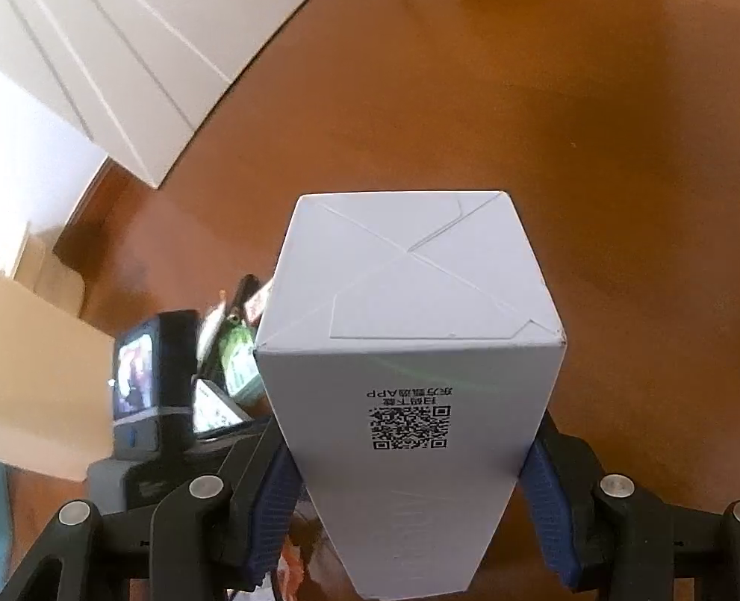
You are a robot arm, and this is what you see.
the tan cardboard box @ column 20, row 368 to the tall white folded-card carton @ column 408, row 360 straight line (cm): 60.0
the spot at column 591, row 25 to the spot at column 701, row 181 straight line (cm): 23.4
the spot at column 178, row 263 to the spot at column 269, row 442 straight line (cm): 60.6
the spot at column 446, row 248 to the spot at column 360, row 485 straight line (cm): 6.1
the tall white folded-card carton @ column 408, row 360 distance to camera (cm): 7.9
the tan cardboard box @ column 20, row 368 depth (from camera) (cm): 46.2
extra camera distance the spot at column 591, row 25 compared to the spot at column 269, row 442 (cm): 27.7
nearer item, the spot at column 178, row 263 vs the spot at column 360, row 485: spot at column 360, row 485
